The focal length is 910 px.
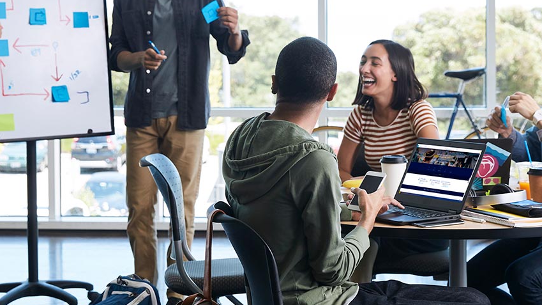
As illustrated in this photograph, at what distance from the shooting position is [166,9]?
462 centimetres

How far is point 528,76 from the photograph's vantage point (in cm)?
601

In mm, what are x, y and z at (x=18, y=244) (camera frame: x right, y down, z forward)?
(-1620, 588, 6034)

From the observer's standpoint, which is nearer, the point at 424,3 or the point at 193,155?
the point at 193,155

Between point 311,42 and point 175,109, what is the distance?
234 cm

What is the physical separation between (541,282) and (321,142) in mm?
1098

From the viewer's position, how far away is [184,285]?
3.26 meters

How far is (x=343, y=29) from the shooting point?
6.16 m

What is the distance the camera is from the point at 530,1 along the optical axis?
5.95 metres

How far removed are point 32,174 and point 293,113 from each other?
2.70m

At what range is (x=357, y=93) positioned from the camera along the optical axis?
3.76 meters

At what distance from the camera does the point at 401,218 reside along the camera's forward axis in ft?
8.64

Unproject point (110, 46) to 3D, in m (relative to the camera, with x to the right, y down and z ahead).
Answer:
(-0.83, -0.55, 4.79)

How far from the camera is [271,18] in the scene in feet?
20.3

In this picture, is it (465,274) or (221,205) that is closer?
(221,205)

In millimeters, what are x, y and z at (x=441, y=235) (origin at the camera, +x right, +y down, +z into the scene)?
(477, 233, 2526)

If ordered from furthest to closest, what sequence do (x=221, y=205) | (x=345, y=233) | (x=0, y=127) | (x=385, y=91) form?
(x=0, y=127) → (x=385, y=91) → (x=345, y=233) → (x=221, y=205)

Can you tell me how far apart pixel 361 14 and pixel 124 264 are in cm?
227

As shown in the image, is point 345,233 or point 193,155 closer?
point 345,233

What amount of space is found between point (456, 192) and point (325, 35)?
3543 mm

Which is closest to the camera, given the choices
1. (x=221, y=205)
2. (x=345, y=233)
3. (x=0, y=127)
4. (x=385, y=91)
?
(x=221, y=205)

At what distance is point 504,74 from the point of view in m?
6.03

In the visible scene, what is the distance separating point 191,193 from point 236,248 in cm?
254
